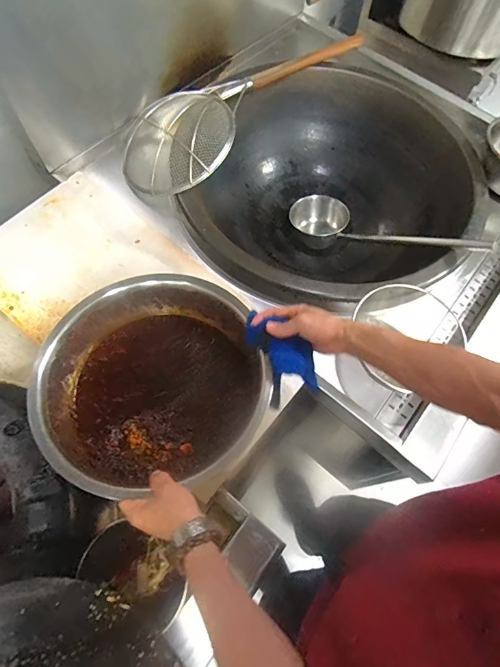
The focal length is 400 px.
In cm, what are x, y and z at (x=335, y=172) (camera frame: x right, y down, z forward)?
(30.8, -58.1, 140.5)

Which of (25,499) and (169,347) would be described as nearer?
(25,499)

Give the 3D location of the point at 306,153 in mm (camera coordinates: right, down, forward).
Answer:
(199, -639, 1384)

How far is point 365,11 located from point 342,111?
52.55 inches

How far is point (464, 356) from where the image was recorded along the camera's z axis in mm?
517

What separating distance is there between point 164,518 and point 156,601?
27.0 cm

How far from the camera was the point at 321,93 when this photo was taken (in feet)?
4.281

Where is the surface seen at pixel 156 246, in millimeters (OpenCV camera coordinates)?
(-212, -199, 907)

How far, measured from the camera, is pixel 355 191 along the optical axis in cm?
139.8

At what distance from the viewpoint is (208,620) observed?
0.450 m

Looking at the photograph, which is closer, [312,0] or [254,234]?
[254,234]

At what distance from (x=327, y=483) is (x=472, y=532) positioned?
118.4 centimetres

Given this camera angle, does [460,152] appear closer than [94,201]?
No

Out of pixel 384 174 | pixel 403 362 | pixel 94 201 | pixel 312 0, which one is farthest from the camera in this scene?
pixel 312 0

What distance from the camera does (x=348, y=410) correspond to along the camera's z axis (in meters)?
0.790

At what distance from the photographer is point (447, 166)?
1196 mm

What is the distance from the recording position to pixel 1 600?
53.4 centimetres

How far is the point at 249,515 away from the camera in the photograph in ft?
2.335

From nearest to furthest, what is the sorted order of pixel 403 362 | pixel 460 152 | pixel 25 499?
pixel 403 362, pixel 25 499, pixel 460 152

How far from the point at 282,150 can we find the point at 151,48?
1.620 ft

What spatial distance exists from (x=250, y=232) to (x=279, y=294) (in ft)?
1.377

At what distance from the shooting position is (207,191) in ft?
3.920

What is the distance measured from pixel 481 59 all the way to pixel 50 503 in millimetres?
2838
